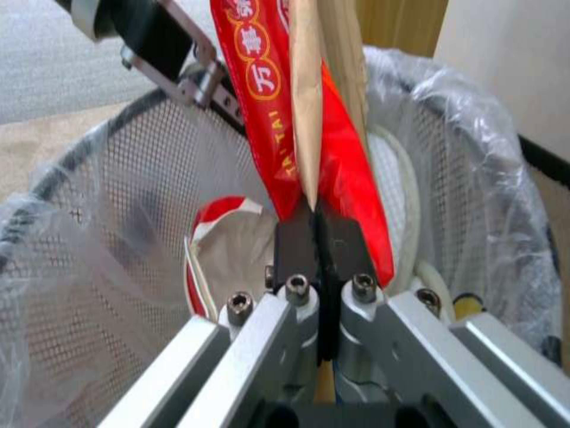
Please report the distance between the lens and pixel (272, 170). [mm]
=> Maybe 142 mm.
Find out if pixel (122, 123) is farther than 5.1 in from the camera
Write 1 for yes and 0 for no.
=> 1
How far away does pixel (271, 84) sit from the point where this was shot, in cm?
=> Pixel (271, 84) sits about 14.1 cm away.
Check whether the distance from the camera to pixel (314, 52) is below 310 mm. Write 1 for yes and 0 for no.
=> 1
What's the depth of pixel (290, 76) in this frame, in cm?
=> I'd say 14.3 cm.
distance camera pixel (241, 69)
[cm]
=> Maybe 14.1 cm.
